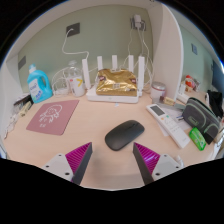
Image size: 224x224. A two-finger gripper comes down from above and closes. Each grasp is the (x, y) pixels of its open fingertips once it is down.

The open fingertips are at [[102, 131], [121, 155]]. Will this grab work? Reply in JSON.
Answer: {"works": false, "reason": "off_balance"}

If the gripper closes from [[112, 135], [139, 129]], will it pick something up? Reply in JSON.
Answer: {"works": false, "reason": "too_narrow"}

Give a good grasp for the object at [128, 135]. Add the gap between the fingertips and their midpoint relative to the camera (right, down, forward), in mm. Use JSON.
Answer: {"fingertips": [[115, 126], [134, 144]], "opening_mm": 79, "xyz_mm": [33, 61, 225]}

